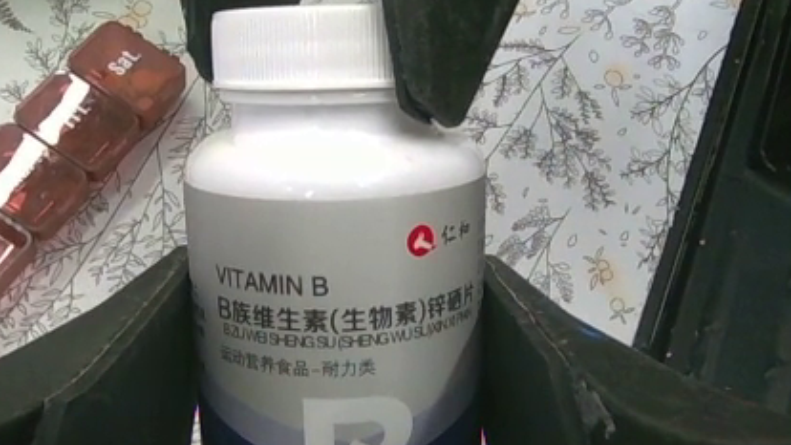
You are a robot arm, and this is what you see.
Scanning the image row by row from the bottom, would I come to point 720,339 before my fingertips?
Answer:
Yes.
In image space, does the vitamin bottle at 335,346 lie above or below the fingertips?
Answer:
Below.
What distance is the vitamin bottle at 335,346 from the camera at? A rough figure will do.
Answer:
Around 10 cm.
